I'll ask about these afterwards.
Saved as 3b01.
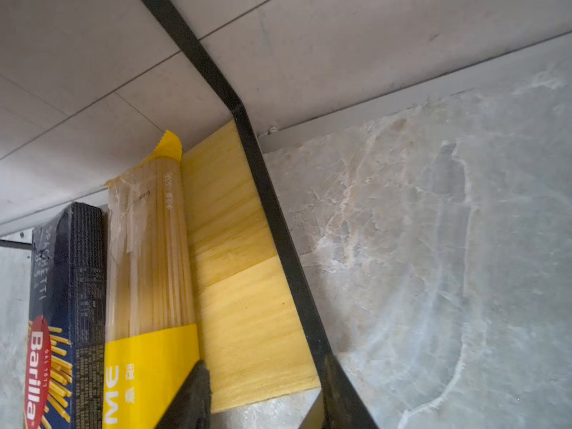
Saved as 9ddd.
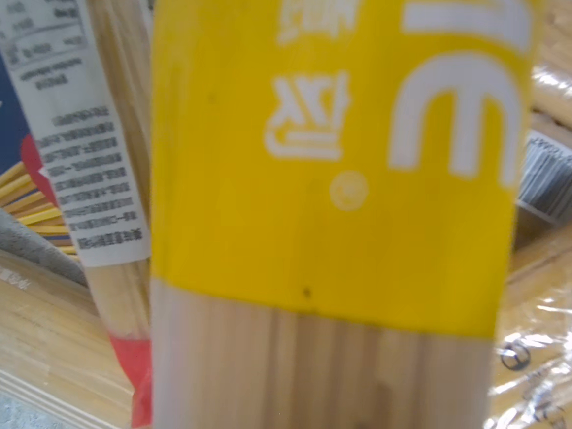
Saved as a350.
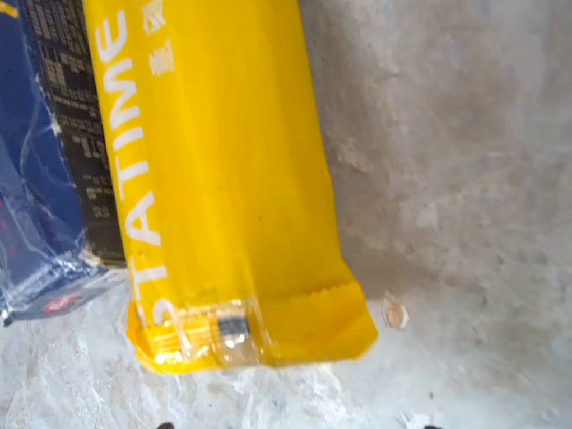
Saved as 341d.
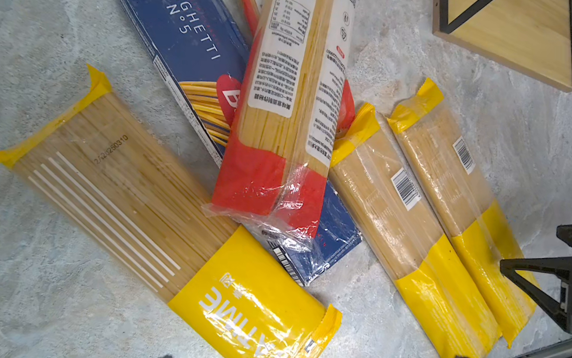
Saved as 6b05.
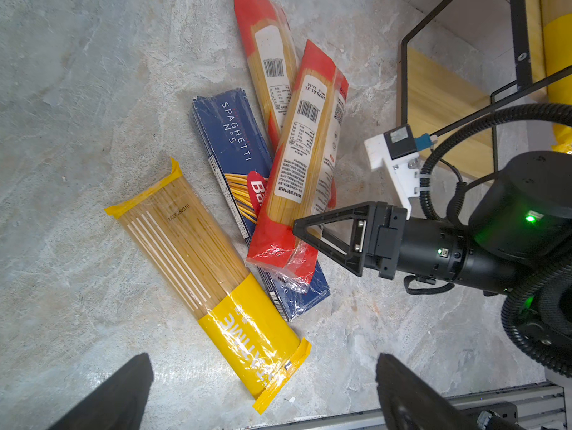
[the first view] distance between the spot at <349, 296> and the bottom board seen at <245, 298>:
7.0 centimeters
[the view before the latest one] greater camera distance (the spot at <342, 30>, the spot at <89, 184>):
The spot at <342, 30>
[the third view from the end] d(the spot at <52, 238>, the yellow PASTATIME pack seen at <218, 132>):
7.3 centimeters
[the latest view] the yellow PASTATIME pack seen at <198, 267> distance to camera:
25.2 centimeters
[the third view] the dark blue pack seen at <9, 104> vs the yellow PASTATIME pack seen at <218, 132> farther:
The dark blue pack
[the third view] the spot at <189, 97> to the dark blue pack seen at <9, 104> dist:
7.9 centimeters
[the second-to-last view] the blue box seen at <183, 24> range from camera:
24.1 centimeters
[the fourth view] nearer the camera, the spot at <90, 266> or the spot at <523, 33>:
The spot at <90, 266>
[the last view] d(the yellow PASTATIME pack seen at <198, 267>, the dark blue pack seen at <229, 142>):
13.9 centimeters
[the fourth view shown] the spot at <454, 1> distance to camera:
37.5 centimeters
